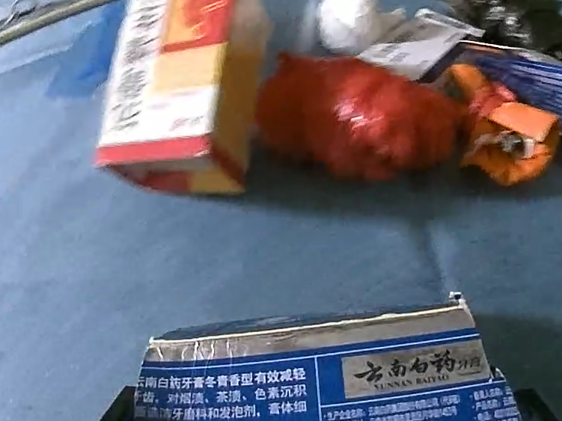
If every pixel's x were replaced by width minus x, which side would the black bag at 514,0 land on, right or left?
Left.
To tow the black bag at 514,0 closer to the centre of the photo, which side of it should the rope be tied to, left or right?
Left.
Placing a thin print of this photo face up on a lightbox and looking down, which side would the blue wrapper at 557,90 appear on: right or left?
Right.
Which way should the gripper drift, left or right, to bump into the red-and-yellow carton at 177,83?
Left.
